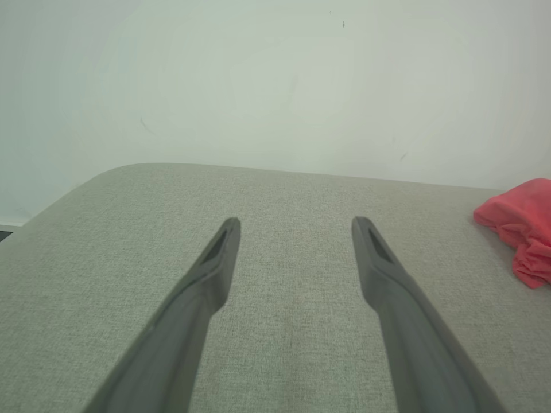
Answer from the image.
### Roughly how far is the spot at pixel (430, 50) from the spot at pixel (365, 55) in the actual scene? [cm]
12.8

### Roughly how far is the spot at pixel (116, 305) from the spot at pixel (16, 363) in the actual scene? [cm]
7.0

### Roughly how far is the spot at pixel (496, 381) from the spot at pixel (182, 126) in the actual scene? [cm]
64.7

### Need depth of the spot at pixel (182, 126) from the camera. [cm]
62.0

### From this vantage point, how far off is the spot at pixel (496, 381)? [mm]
173

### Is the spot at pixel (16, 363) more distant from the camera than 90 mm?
yes

